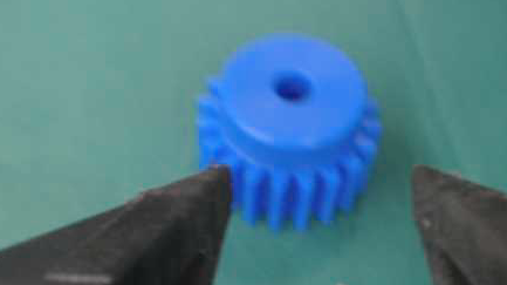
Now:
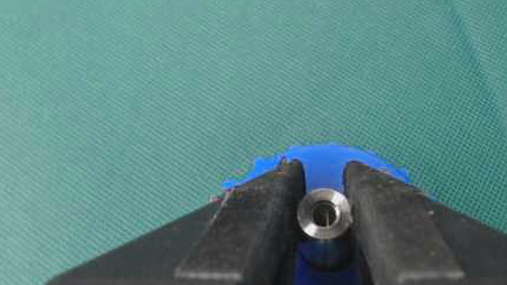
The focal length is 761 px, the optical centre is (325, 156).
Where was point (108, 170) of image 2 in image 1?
[141, 69]
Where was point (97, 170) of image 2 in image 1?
[133, 69]
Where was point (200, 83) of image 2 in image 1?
[210, 21]
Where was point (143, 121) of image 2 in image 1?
[168, 41]
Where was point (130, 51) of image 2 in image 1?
out of view
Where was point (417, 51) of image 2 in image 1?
[367, 12]
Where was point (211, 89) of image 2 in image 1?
[217, 25]
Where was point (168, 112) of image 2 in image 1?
[186, 37]
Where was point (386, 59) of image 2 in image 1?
[345, 16]
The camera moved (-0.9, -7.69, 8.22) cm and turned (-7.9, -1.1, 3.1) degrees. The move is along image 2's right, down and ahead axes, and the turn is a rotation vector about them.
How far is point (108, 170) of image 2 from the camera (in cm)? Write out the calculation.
Same point in image 1: (141, 69)
Lens distortion: small
Without the rotation = (141, 69) rotated by (7.9, 1.1, -3.1) degrees = (145, -29)
Parallax in y = -29 − 170 = -199 px
Pixels from centre = -29 − 156 = -185 px
Depth = (focal length × move down − pixels from centre × move ahead) ÷ parallax = (761 × (-7.69) − (-185) × 8.22) ÷ (-199) = (-5852.09 − (-1520.7)) ÷ (-199) = -4331.39 ÷ (-199) = 21.8 cm
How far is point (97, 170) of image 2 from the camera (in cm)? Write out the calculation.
Same point in image 1: (133, 69)
Lens distortion: small
Without the rotation = (133, 69) rotated by (7.9, 1.1, -3.1) degrees = (137, -28)
Parallax in y = -28 − 170 = -198 px
Pixels from centre = -28 − 156 = -184 px
Depth = (focal length × move down − pixels from centre × move ahead) ÷ parallax = (761 × (-7.69) − (-184) × 8.22) ÷ (-198) = (-5852.09 − (-1512.48)) ÷ (-198) = -4339.61 ÷ (-198) = 21.9 cm
